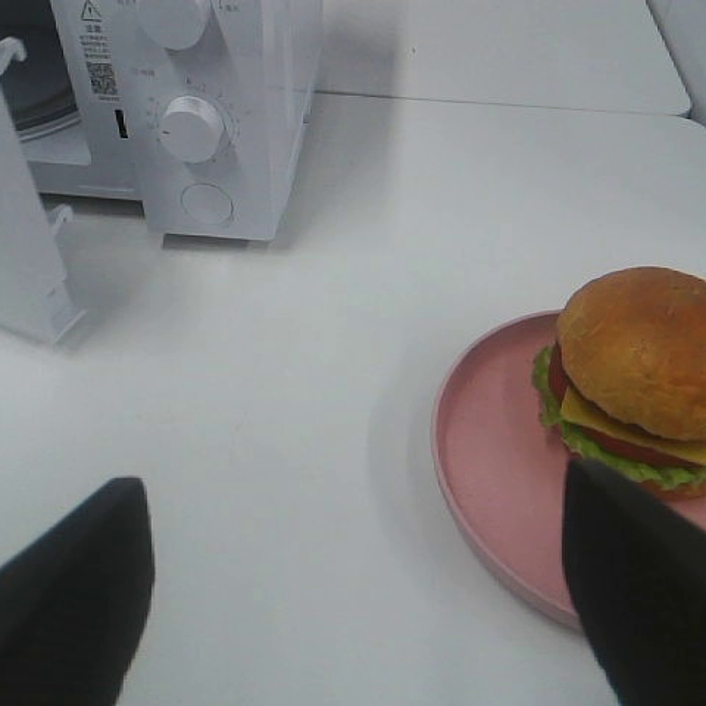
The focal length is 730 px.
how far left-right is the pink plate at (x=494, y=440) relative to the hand 8.6 cm right
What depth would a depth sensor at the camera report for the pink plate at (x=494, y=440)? 42.5 cm
